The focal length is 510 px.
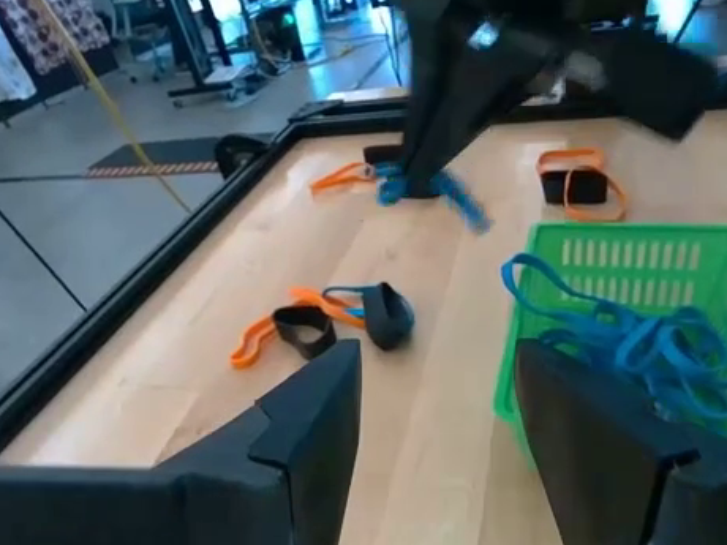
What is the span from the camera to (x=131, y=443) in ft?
1.03

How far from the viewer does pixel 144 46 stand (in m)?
5.30

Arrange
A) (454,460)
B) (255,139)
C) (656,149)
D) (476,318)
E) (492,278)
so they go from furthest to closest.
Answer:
(255,139), (656,149), (492,278), (476,318), (454,460)

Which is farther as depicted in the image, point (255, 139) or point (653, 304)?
point (255, 139)

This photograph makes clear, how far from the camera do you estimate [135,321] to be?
1.386 ft

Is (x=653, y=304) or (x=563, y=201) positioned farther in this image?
(x=563, y=201)

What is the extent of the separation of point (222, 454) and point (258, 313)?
0.34 metres

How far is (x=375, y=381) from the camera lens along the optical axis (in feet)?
1.02

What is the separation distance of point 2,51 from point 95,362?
5.53 m

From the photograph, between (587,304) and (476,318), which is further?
(476,318)

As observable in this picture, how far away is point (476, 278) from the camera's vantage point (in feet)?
1.22

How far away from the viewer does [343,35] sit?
16.119 feet

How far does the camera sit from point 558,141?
0.52 meters

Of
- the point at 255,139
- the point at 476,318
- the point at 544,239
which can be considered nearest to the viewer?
the point at 544,239

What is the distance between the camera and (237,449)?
62 millimetres

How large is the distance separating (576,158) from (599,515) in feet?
1.53

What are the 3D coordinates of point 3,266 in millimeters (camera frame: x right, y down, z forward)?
(-1789, -31, 2642)

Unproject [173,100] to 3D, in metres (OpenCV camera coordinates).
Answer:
(-1.654, -1.504, 4.583)

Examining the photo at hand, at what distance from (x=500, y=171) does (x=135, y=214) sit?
2696 mm

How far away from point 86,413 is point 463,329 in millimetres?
255

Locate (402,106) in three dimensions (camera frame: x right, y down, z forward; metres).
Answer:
(0.051, -0.212, 0.657)

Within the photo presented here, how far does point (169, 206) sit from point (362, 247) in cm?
261.6

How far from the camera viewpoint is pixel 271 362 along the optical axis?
0.35 m
